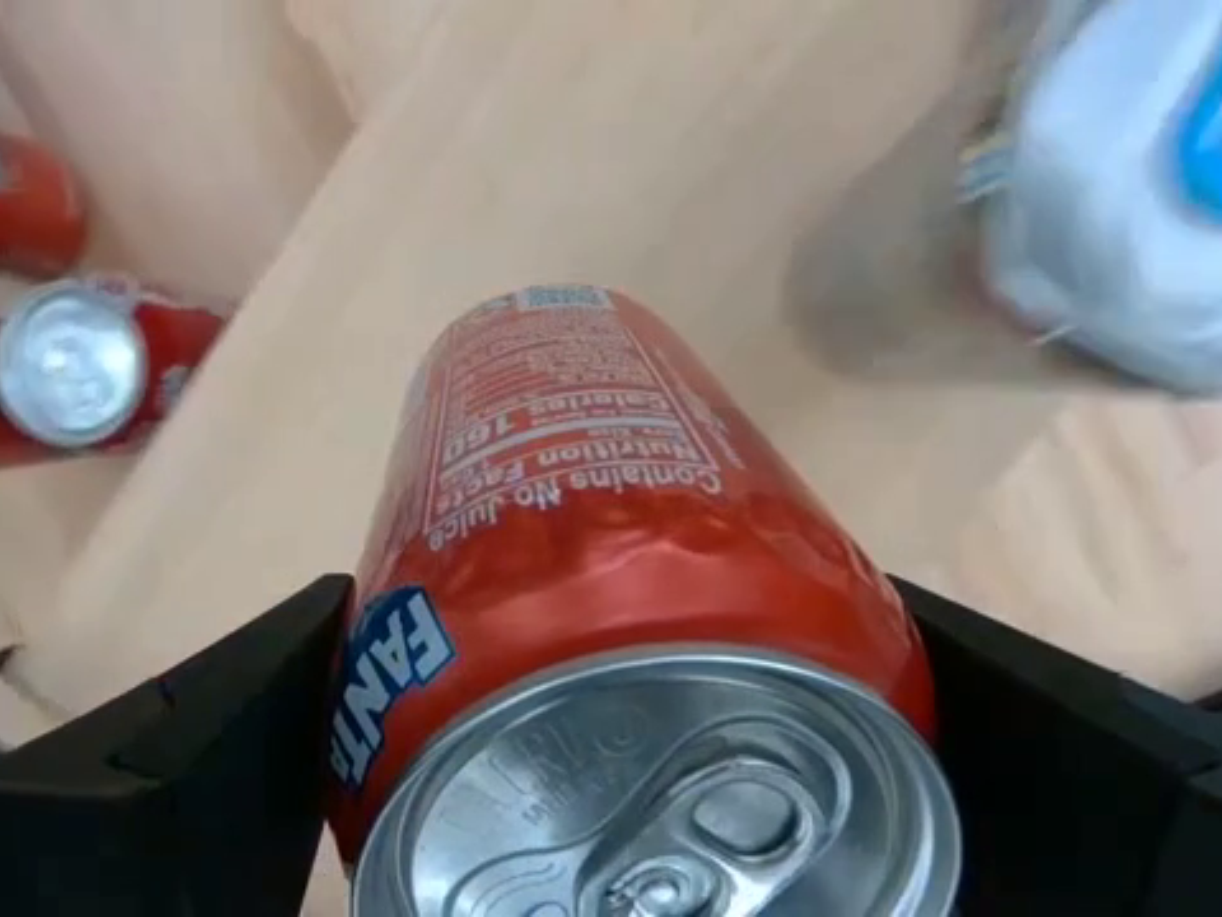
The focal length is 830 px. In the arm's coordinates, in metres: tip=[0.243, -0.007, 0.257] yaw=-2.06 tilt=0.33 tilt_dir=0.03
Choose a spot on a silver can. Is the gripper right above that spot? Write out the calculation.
Silver can: at (1185, 207)
Spot straight below the gripper: (619, 604)
Offset right in the image ≈ 0.058 m
Offset up in the image ≈ 0.047 m
Image right, in the arm's axes = (cos(yaw), sin(yaw)) = (cos(-2.06), sin(-2.06)) = (-0.470, -0.883)
Image up, in the arm's axes = (-sin(yaw), cos(yaw)) = (0.883, -0.470)
Move = offset right × image right + offset up × image up = 0.058 × (-0.470, -0.883) + 0.047 × (0.883, -0.470) = (0.014, -0.073) m
Goal = tip + move = (0.243, -0.007) + (0.014, -0.073) = (0.257, -0.080) m
Distance to move = √(0.014² + (-0.073)²) = 0.074 m
Lined up (within 0.02 m)? 0.074 ≥ 0.02, so no
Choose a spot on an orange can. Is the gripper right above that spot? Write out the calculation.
Orange can: at (622, 635)
Spot straight below the gripper: (619, 604)
Offset right in the image ≈ 0.003 m
Offset up in the image ≈ 0.007 m (measured parallel to the ground, though from here the point appears below the landing spot)
Image right, in the arm's axes = (cos(yaw), sin(yaw)) = (cos(-2.06), sin(-2.06)) = (-0.470, -0.883)
Image up, in the arm's axes = (-sin(yaw), cos(yaw)) = (0.883, -0.470)
Move = offset right × image right + offset up × image up = 0.003 × (-0.470, -0.883) + 0.007 × (0.883, -0.470) = (0.005, -0.006) m
Goal = tip + move = (0.243, -0.007) + (0.005, -0.006) = (0.248, -0.013) m
Distance to move = √(0.005² + (-0.006)²) = 0.008 m
Lined up (within 0.02 m)? 0.008 < 0.02, so yes
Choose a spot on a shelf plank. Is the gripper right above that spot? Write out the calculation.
Shelf plank: at (574, 177)
Spot straight below the gripper: (619, 604)
Offset right in the image ≈ -0.021 m
Offset up in the image ≈ 0.087 m
Image right, in the arm's axes = (cos(yaw), sin(yaw)) = (cos(-2.06), sin(-2.06)) = (-0.470, -0.883)
Image up, in the arm's axes = (-sin(yaw), cos(yaw)) = (0.883, -0.470)
Move = offset right × image right + offset up × image up = -0.021 × (-0.470, -0.883) + 0.087 × (0.883, -0.470) = (0.087, -0.022) m
Goal = tip + move = (0.243, -0.007) + (0.087, -0.022) = (0.330, -0.029) m
Distance to move = √(0.087² + (-0.022)²) = 0.090 m
Lined up (within 0.02 m)? 0.090 ≥ 0.02, so no
